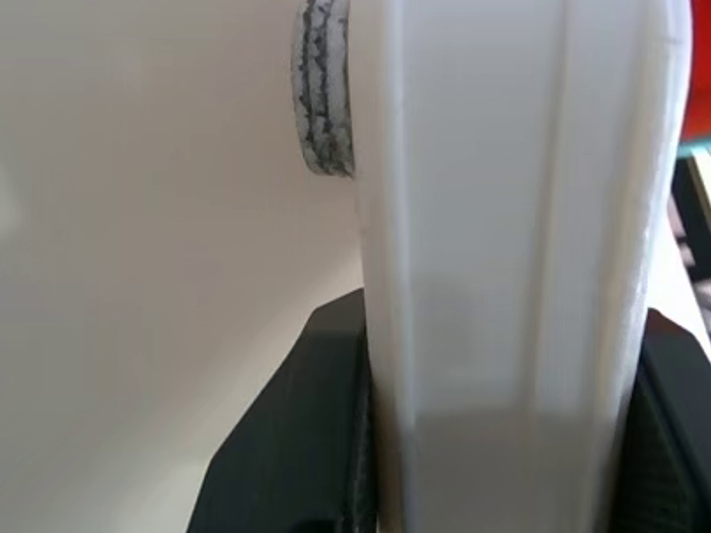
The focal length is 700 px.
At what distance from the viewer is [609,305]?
59mm

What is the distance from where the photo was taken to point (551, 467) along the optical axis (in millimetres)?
65

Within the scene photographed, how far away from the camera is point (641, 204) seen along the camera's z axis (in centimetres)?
5.7

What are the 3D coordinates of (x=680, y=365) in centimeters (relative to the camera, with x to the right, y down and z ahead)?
(3.1, 0.9, 6.4)

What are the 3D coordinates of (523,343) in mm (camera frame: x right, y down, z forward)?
(15, 7, 61)

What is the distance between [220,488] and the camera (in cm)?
6.1

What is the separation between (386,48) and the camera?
5.8 cm

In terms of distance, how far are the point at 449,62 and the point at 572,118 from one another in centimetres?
1.1

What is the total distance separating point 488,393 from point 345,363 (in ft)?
0.05

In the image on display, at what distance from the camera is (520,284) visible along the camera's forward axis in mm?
59

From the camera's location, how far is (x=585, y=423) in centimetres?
6.3

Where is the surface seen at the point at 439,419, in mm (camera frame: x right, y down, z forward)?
(8, 14, 64)

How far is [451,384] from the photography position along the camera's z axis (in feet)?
0.20

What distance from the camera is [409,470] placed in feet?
0.22

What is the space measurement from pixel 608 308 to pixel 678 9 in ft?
0.09

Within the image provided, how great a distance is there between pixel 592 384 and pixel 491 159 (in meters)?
0.02
